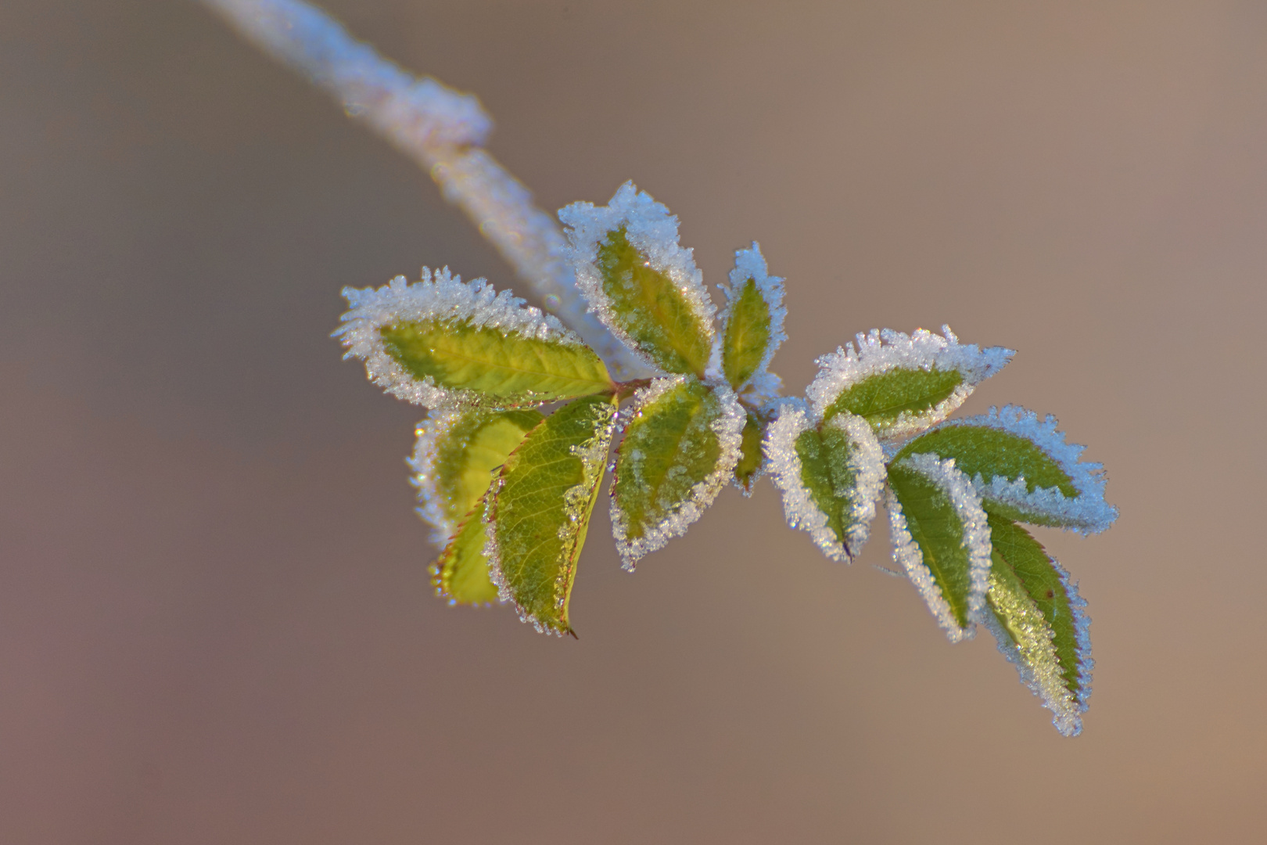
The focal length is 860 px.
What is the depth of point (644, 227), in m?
0.054
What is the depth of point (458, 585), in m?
0.064
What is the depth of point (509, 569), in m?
0.053
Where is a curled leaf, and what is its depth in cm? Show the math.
Location: (466, 346)
Edges: (345, 321), (608, 376)
Size in the image = √((608 - 345)² + (376 - 321)²) = 269 px
Real size ≈ 1.8 cm
Distance from the camera = focal length · real size / size in the image = 860 · 1.8 / 269 = 5.8 cm
